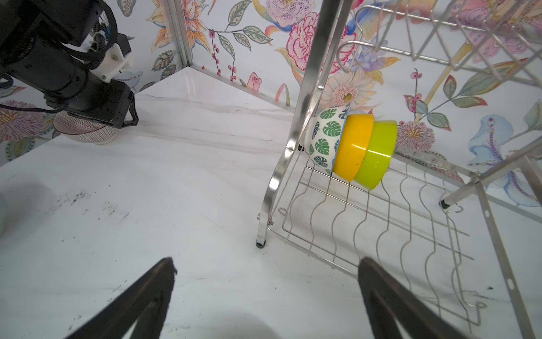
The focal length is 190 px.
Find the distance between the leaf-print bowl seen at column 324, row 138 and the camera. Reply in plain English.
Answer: 0.285 meters.
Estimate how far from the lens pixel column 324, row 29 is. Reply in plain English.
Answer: Approximately 0.142 meters.
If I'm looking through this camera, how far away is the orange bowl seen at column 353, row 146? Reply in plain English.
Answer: Estimated at 0.277 meters.
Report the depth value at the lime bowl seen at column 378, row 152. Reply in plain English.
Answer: Close to 0.271 meters.
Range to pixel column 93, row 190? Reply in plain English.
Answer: 0.347 meters or so.
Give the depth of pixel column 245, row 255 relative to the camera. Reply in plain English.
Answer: Pixel column 245, row 255 sits about 0.303 meters away.
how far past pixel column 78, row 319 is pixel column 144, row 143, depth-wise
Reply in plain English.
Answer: Pixel column 144, row 143 is 0.183 meters farther back.
